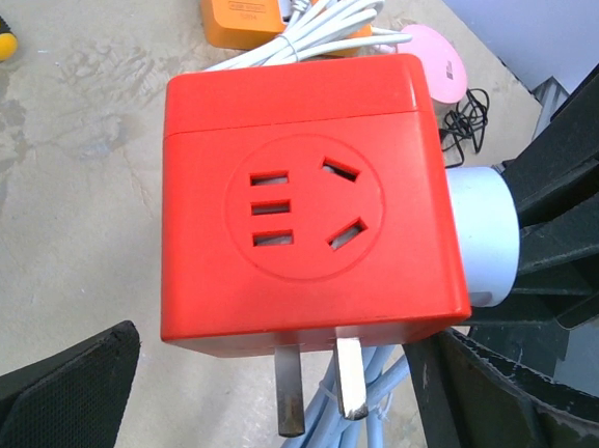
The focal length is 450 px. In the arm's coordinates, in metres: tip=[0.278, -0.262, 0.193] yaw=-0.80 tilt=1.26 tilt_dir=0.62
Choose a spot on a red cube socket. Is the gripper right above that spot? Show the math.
Red cube socket: at (302, 206)
Going straight down, the gripper lands at: (176, 377)
Offset right in the image ~ -0.023 m, after correcting for the viewing angle (in raw pixels, the point is right of the landing spot)
Offset up in the image ~ 0.007 m
Image right, in the arm's axes = (cos(yaw), sin(yaw)) = (cos(-0.80), sin(-0.80)) = (0.697, -0.717)
Image up, in the arm's axes = (-sin(yaw), cos(yaw)) = (0.717, 0.697)
Move = offset right * image right + offset up * image up = -0.023 * (0.697, -0.717) + 0.007 * (0.717, 0.697) = (-0.011, 0.021) m
New position = tip + move = (0.278, -0.262) + (-0.011, 0.021) = (0.267, -0.241) m
Distance to move = sqrt((-0.011)**2 + 0.021**2) = 0.024 m
Lined up (within 0.02 m)? 0.024 >= 0.02, so no
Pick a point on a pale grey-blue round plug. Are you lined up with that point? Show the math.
Pale grey-blue round plug: at (484, 238)
Going straight down, the gripper lands at: (176, 377)
Offset right in the image ~ 0.025 m
Offset up in the image ~ 0.010 m
Image right, in the arm's axes = (cos(yaw), sin(yaw)) = (cos(-0.80), sin(-0.80)) = (0.697, -0.717)
Image up, in the arm's axes = (-sin(yaw), cos(yaw)) = (0.717, 0.697)
Move = offset right * image right + offset up * image up = 0.025 * (0.697, -0.717) + 0.010 * (0.717, 0.697) = (0.025, -0.011) m
New position = tip + move = (0.278, -0.262) + (0.025, -0.011) = (0.303, -0.273) m
Distance to move = sqrt(0.025**2 + (-0.011)**2) = 0.027 m
Lined up (within 0.02 m)? 0.027 >= 0.02, so no
